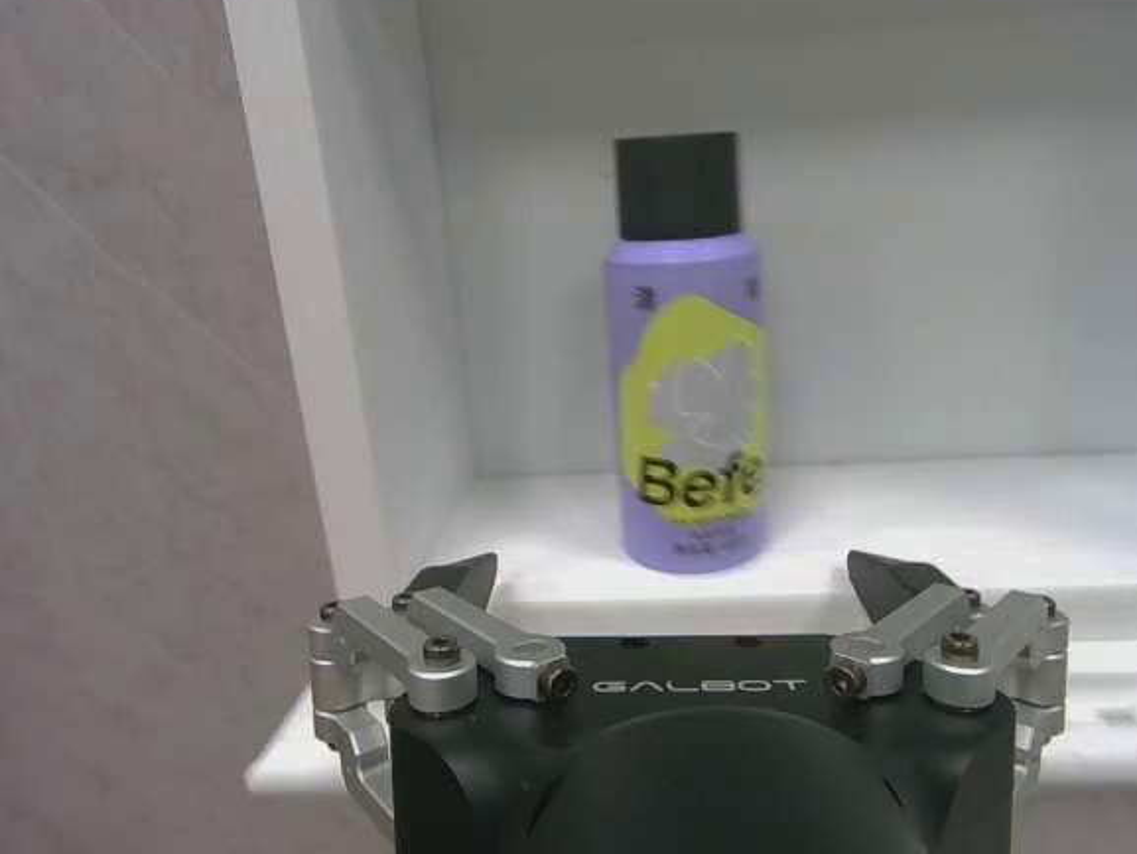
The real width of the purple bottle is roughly 4.1 centimetres.
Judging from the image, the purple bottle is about 11.7 centimetres long.
